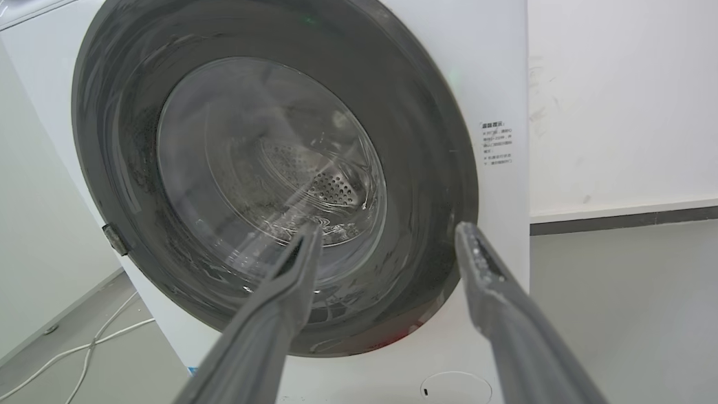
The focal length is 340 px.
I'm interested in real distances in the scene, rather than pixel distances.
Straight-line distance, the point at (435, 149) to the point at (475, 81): 8.3 centimeters.
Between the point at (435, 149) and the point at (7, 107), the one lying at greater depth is the point at (7, 107).
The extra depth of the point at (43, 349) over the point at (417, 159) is 78.5 centimeters.
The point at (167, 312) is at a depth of 60.1 centimeters.
